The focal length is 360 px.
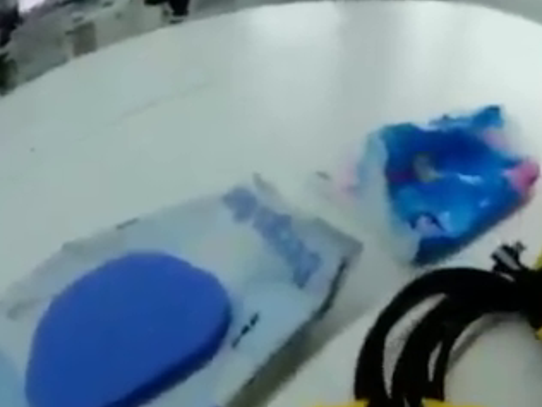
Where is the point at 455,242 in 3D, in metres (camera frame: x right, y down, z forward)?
(0.096, 0.020, 0.173)

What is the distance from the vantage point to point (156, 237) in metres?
0.19

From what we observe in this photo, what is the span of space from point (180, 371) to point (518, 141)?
311mm

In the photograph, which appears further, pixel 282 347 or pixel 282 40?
pixel 282 40

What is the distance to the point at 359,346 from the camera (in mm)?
138

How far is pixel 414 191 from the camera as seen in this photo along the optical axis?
19.2cm

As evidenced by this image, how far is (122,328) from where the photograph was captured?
0.15m

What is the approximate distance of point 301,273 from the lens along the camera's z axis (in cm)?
15.2

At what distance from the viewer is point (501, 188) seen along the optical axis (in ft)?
0.63

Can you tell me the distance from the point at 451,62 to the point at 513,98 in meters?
0.14

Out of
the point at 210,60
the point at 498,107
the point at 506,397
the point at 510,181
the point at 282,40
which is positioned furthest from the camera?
the point at 282,40

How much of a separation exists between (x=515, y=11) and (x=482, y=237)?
235.3cm

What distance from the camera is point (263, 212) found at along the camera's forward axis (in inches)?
7.41

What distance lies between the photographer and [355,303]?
0.16m

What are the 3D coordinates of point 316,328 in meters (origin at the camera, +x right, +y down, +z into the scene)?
(0.018, 0.053, 0.148)

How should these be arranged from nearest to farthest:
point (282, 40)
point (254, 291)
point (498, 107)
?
point (254, 291) < point (498, 107) < point (282, 40)

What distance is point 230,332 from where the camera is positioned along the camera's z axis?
14.6 cm

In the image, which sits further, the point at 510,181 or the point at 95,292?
the point at 510,181

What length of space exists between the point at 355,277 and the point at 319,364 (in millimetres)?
50

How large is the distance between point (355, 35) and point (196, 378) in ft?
2.03

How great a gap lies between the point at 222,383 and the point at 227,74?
393 mm

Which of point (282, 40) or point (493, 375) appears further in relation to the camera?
point (282, 40)

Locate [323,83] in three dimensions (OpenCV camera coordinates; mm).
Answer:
(51, -133, 387)
